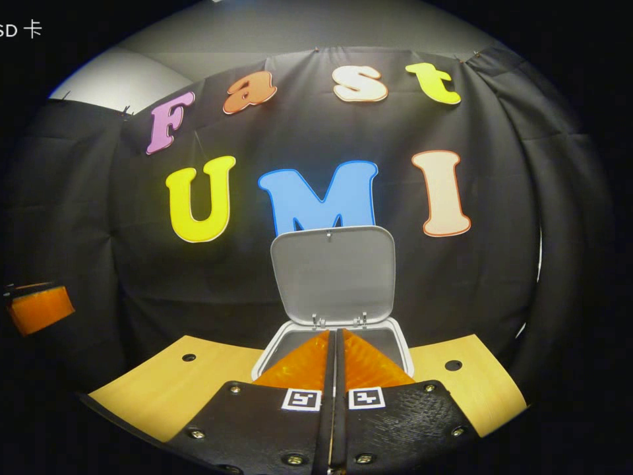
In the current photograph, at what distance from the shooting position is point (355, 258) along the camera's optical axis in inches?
11.84

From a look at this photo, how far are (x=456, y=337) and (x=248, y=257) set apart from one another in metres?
0.776

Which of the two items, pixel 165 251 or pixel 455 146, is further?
pixel 165 251

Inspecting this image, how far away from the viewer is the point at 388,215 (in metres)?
0.555

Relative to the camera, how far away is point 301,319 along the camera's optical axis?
33.9cm

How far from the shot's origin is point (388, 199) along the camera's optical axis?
21.66 inches

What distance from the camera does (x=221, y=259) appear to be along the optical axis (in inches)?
24.55

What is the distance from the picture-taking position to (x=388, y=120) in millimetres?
524

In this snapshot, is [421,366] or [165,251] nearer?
[421,366]

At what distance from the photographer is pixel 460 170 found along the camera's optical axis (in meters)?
0.507

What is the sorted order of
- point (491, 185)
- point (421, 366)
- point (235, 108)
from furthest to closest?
point (235, 108)
point (491, 185)
point (421, 366)

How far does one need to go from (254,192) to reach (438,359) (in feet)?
2.546

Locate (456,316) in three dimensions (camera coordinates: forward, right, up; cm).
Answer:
(54.6, 46.3, -30.4)

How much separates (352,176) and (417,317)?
530 mm

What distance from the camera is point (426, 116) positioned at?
1.653 ft

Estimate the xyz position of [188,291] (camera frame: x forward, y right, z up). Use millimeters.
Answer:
(644, -471, -217)

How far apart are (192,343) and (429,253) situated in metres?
0.894
